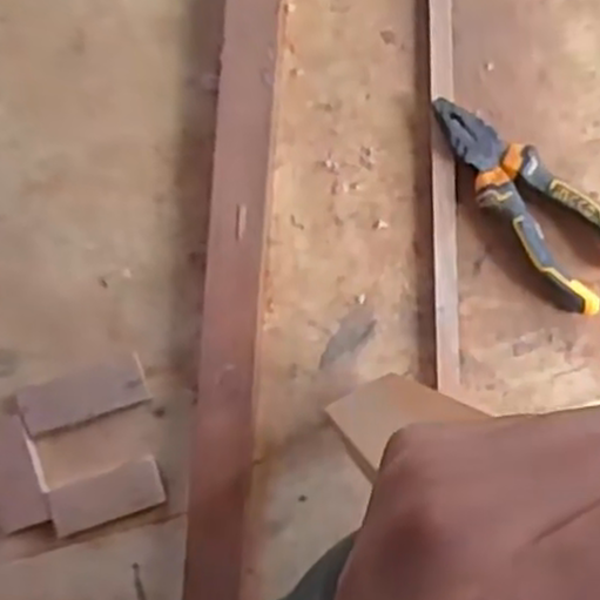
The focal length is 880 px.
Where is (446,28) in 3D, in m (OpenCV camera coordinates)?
(0.092, -0.168, 0.557)

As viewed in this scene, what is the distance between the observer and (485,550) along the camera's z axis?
142 millimetres

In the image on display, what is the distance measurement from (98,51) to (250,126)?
110 millimetres

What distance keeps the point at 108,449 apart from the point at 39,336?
0.267ft

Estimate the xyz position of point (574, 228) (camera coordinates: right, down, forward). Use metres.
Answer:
(0.170, -0.045, 0.538)

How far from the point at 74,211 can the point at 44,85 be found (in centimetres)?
8.3

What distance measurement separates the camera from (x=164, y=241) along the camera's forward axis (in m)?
0.56

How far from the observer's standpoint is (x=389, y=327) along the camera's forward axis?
21.36 inches

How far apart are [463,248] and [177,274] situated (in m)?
0.18

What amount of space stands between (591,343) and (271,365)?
0.20m

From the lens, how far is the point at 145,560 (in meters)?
0.54

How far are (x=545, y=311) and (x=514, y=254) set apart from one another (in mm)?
41

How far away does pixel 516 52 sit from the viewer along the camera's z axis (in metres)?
0.56

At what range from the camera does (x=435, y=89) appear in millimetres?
550

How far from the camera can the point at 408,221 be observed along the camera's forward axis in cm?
55.0

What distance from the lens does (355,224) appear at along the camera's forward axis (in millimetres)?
552

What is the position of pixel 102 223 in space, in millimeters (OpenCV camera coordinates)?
(-120, -46, 562)

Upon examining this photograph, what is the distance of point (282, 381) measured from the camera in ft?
1.78
